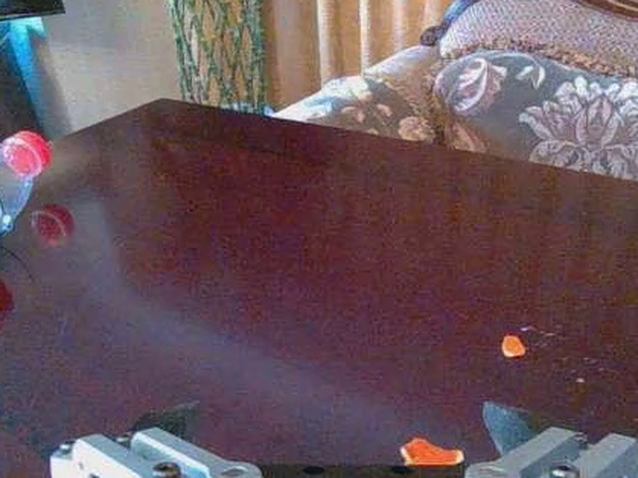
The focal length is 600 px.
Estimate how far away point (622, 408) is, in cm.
25.1
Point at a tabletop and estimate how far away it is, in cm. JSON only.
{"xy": [291, 258], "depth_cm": 37.1}
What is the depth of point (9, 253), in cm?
40.8
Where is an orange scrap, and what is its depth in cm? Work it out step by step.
Pixel: (431, 451)
Opposite edges: (399, 452), (463, 452)
Size in pixels = 463 - 399 = 64 px
Actual size ~ 2.6 cm
Depth = focal length * actual size / size in pixels = 600 * 2.6 / 64 = 24.4 cm
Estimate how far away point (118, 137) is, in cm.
57.8
